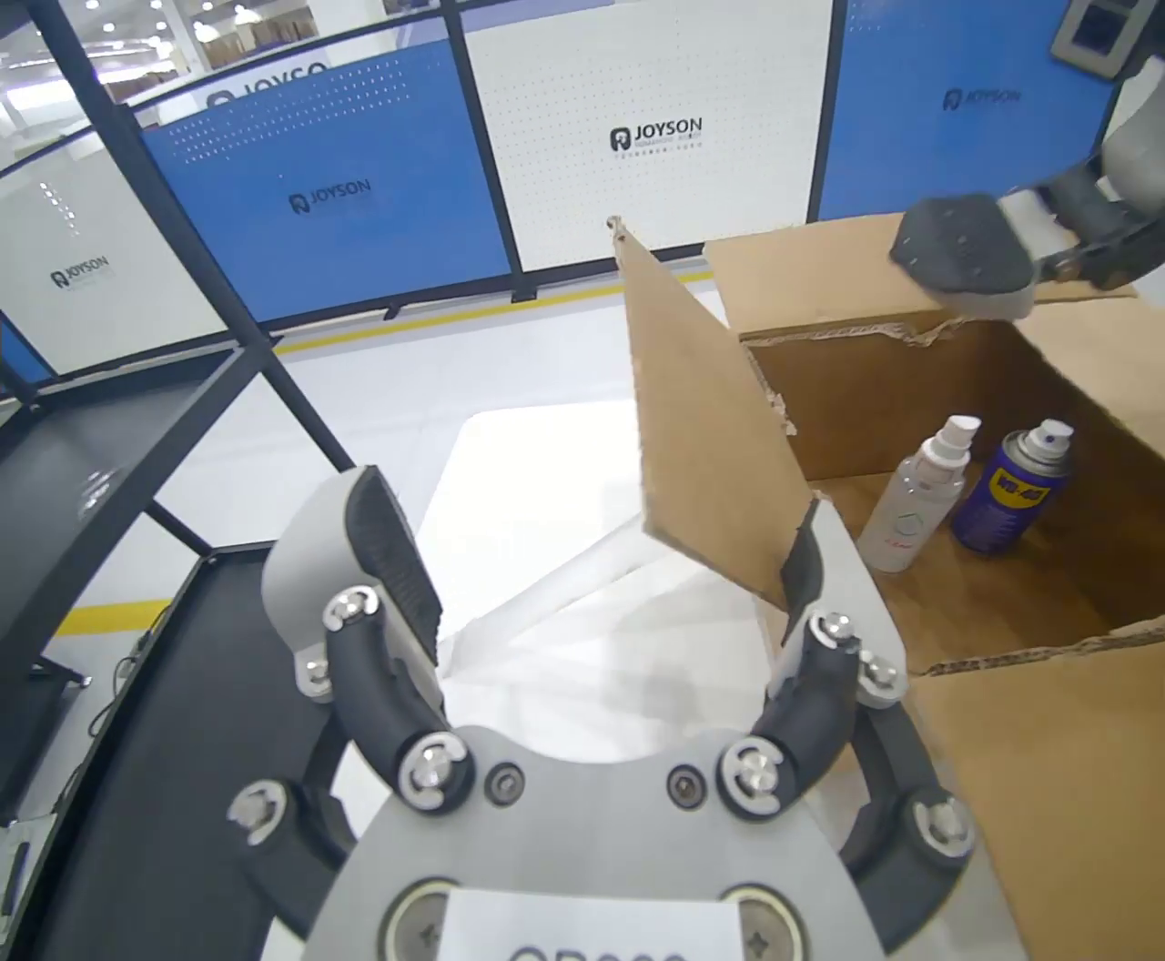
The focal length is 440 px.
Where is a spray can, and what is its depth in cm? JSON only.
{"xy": [1025, 471], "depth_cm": 26.8}
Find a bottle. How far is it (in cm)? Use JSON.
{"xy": [924, 489], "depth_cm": 27.0}
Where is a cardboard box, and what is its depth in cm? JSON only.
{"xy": [1045, 725], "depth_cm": 12.1}
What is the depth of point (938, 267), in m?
0.144
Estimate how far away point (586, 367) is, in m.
1.784
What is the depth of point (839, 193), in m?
1.960
